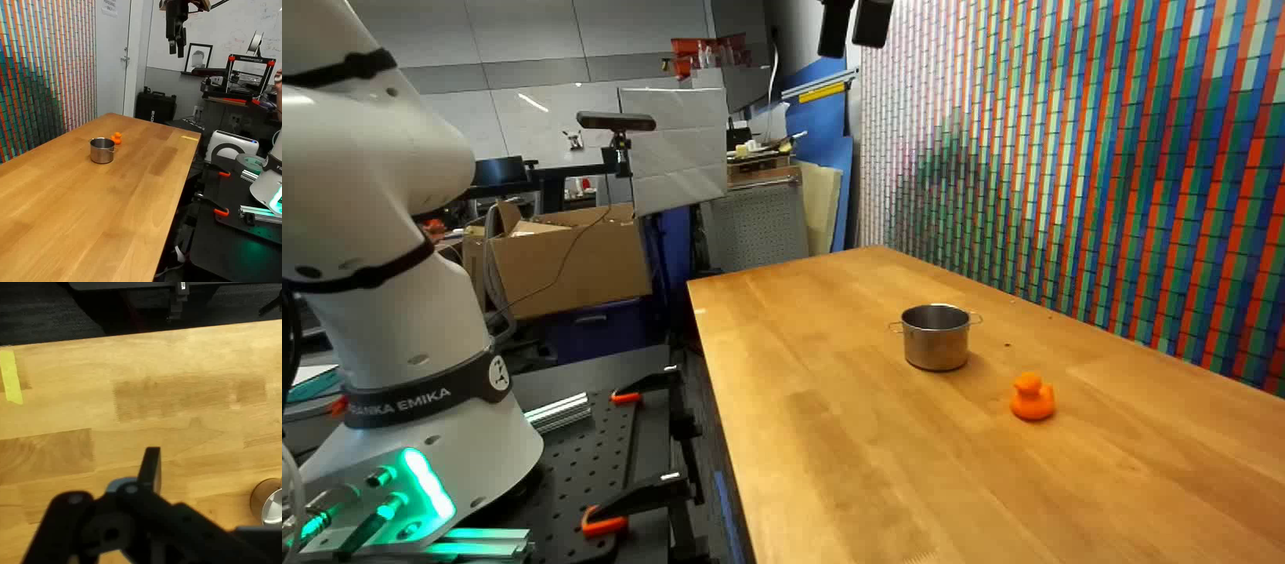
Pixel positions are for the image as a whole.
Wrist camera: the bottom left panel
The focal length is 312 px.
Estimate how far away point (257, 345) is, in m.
0.558
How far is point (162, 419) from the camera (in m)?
0.550
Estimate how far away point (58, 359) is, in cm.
52.1
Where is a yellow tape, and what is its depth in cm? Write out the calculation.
Pixel: (10, 377)
Edges: (4, 350), (15, 403)
Apparent size = √((15 − 4)² + (403 − 350)²) = 54 px
Actual size ≈ 8.7 cm
Distance from the camera = focal length × actual size / apparent size = 312 × 8.7 / 54 = 50.3 cm
